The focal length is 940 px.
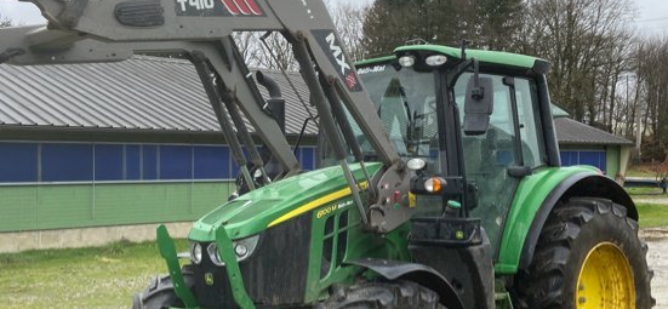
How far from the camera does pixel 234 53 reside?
5259 millimetres

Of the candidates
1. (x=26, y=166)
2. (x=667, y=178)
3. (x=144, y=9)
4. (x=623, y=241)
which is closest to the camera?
(x=144, y=9)

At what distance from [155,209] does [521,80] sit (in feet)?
48.8

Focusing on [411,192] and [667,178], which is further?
[667,178]

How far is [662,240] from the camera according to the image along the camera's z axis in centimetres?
1981

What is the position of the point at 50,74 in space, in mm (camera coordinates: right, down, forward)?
(-6556, -1843, 21761)

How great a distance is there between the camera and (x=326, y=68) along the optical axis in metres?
5.41

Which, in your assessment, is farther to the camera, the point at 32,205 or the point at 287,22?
the point at 32,205

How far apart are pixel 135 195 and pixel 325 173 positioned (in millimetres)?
15120

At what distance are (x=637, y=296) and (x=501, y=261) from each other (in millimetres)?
1440

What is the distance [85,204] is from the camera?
1920 centimetres

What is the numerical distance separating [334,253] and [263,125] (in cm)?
89

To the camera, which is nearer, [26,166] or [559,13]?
[26,166]

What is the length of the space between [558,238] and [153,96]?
17804 millimetres

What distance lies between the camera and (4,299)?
12.1m

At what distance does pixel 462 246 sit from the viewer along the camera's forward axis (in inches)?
221

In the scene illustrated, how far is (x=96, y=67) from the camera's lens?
24367 millimetres

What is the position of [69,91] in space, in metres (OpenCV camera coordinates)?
(-5.86, -1.39, 20.86)

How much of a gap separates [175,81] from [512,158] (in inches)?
775

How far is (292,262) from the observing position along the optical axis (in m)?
5.11

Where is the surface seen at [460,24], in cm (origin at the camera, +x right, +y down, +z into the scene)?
(668, -685, 5014)

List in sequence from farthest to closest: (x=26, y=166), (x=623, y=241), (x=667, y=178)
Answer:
(x=667, y=178), (x=26, y=166), (x=623, y=241)

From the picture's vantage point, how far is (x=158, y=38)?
4742mm
